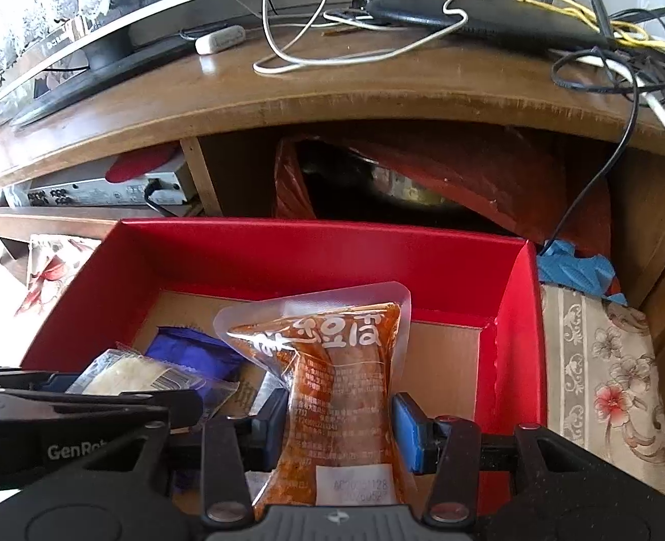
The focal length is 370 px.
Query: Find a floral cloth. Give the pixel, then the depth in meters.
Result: (603, 365), 0.186m
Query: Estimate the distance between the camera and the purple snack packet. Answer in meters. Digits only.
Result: 0.232
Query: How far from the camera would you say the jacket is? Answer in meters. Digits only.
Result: Can't see any jacket.
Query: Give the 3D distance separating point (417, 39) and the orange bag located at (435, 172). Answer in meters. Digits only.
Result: 0.119
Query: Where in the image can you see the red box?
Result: (313, 253)
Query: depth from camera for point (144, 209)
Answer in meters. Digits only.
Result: 0.304
